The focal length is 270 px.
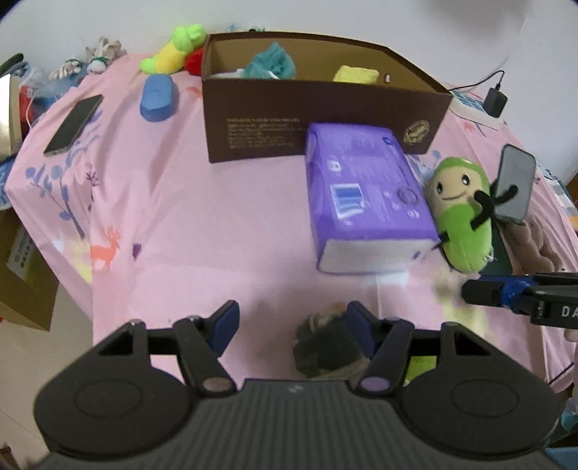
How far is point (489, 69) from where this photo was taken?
54.7cm

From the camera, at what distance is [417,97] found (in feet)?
0.86

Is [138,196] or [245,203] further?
[138,196]

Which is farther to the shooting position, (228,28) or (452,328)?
(228,28)

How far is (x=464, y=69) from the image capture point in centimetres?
56.9

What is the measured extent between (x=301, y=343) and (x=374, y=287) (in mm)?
87

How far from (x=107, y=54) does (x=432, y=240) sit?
826 millimetres

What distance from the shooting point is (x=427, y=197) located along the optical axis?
282 millimetres

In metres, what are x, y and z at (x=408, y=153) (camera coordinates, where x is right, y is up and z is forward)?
(0.160, 0.127, 0.356)

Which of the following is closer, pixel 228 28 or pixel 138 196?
pixel 138 196

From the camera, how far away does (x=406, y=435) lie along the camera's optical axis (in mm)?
39

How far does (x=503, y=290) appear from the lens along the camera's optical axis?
0.14 metres

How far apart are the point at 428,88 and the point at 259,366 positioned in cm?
41.2

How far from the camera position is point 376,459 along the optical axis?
3.5cm

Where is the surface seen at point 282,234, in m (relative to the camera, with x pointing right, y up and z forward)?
(-0.015, 0.006, 0.251)

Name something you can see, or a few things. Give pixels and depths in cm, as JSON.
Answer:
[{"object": "dark fuzzy toy", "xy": [325, 347], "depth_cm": 17.0}]

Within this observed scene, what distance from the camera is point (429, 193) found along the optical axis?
276mm

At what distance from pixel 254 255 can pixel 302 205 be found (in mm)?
76
